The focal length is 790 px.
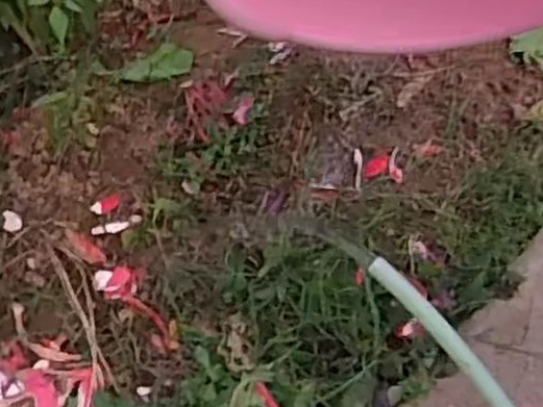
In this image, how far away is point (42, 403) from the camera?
82.9 cm

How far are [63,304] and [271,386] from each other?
0.793 feet

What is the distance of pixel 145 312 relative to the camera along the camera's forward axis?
0.885m

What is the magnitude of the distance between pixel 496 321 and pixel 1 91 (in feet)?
2.090

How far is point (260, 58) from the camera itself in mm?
980

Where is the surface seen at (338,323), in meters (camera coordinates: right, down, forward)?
(0.070, 0.126, 0.821)

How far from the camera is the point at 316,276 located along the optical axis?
0.838 m

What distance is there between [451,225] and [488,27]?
0.820 ft

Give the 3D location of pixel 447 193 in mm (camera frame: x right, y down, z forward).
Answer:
(211, -12, 940)

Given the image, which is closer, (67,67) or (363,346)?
(363,346)

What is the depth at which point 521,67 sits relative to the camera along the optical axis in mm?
1016

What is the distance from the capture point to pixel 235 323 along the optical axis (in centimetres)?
84.1

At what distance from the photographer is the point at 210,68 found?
97.0 centimetres

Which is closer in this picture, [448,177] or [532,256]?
[532,256]

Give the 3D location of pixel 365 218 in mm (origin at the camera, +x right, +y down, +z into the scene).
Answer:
(110, 17, 919)

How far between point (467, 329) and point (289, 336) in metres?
0.185

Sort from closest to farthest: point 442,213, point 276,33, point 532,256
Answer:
point 276,33
point 532,256
point 442,213

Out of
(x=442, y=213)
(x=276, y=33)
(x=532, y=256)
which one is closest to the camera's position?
(x=276, y=33)

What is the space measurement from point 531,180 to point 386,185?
0.167 m

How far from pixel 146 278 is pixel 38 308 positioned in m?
0.123

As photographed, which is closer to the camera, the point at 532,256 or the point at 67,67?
the point at 532,256

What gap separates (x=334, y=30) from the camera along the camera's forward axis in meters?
0.750

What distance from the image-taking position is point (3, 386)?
0.830 meters
